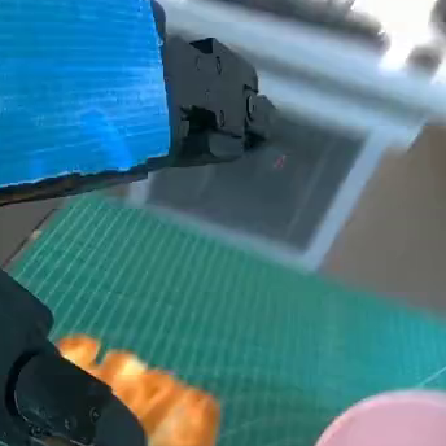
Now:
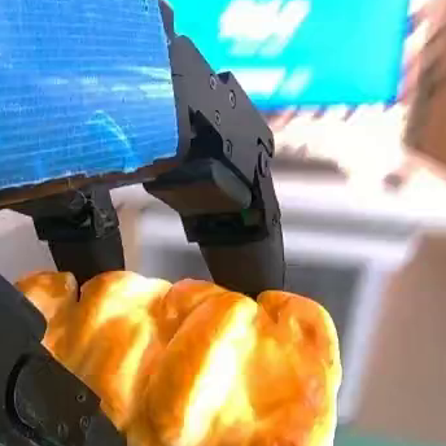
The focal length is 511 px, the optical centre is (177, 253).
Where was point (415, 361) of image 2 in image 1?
[387, 233]
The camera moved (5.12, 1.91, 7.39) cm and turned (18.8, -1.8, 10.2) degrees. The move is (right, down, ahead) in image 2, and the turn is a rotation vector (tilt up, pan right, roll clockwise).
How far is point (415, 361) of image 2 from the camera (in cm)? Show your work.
Same point in image 1: (387, 233)
Lens distortion: small
Corrected for the turn = (387, 233) rotated by (-18.8, 1.8, -10.2) degrees = (421, 364)
Parallax in x = 421 - 415 = 6 px, too small to triangulate
Depth by eye ≈ 160.7 cm
